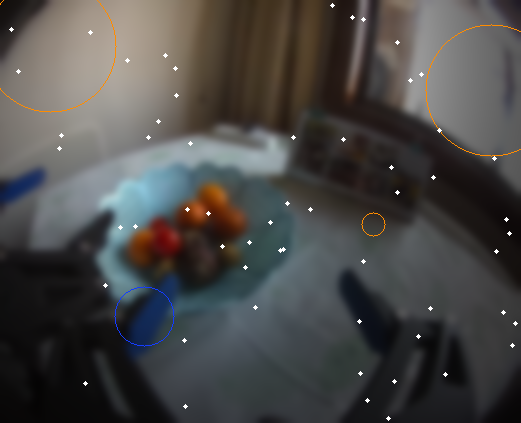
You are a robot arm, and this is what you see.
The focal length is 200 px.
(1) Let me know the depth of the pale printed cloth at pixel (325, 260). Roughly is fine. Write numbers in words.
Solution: Twenty-three centimetres
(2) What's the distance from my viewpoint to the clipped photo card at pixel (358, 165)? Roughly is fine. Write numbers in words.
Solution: Thirty-four centimetres
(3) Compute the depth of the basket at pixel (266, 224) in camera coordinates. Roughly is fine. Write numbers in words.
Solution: Twenty-three centimetres
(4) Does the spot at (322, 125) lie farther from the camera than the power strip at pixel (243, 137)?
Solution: No
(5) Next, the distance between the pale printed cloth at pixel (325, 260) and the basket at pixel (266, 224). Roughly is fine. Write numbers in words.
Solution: Nine centimetres
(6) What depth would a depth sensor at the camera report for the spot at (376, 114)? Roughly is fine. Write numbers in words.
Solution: Sixty centimetres
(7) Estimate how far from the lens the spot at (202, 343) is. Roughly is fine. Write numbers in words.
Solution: Fourteen centimetres
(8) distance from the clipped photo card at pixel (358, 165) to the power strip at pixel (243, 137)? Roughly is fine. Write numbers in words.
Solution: Thirty-two centimetres
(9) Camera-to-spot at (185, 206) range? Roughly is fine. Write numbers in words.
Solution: Twenty-one centimetres
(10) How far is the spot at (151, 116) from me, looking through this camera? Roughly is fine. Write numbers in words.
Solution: Sixty-four centimetres
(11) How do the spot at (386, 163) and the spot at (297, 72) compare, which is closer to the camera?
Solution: The spot at (386, 163)
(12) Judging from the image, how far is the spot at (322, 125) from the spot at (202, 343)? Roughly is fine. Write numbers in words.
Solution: Thirty-nine centimetres
